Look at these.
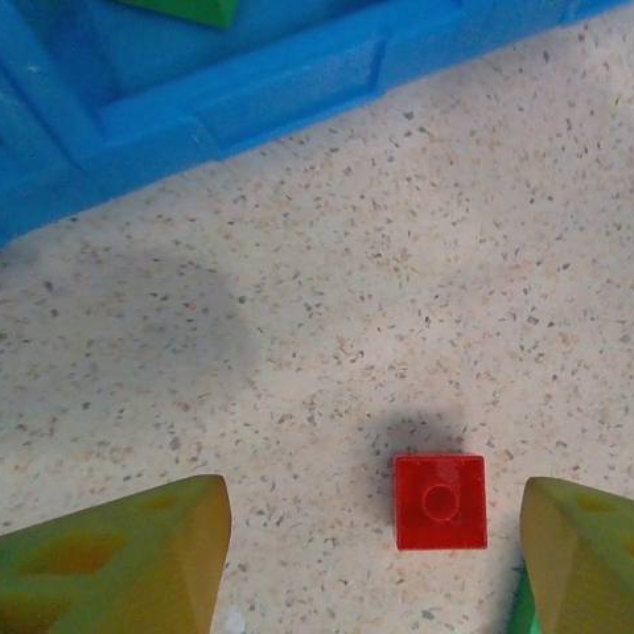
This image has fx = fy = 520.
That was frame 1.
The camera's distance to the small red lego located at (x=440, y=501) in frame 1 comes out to 181 mm.
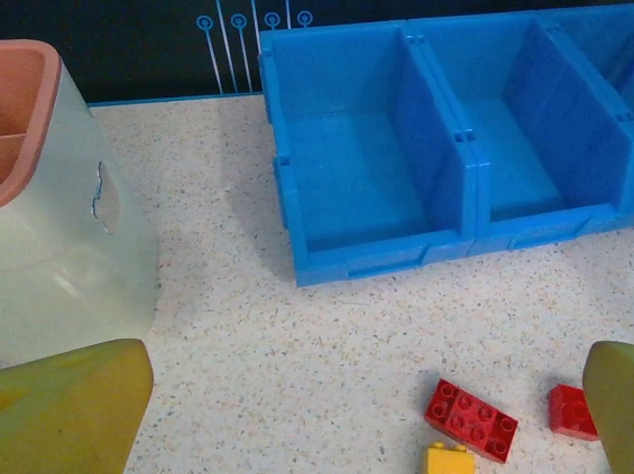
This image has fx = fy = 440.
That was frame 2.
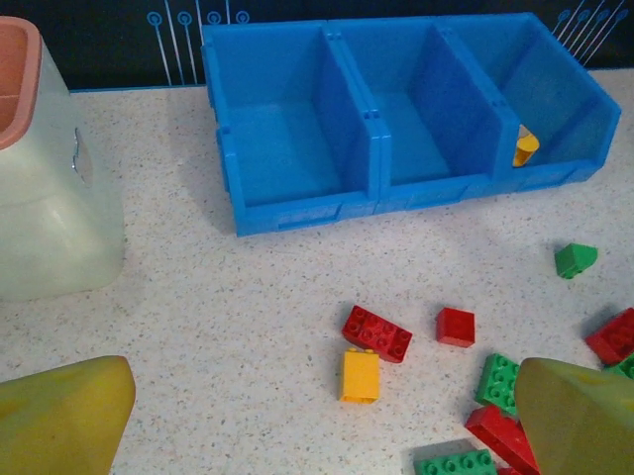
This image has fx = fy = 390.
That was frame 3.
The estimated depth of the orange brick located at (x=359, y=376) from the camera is 340 mm.
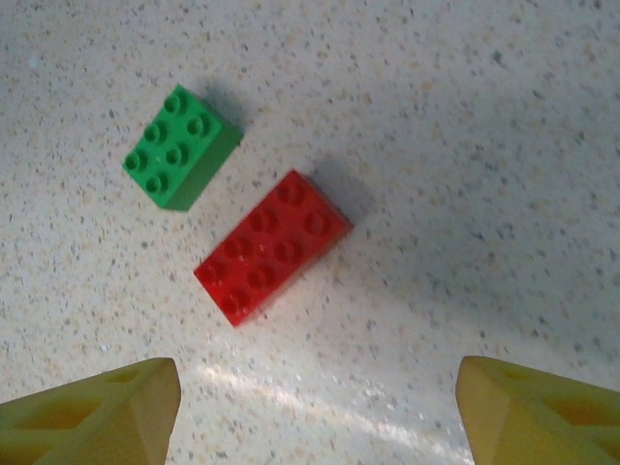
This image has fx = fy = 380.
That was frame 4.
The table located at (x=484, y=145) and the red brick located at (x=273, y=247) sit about 90 mm from each other.
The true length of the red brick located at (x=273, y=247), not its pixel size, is 64 mm.
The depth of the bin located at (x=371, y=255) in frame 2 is 355 mm.
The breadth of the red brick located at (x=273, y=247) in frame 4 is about 31 mm.
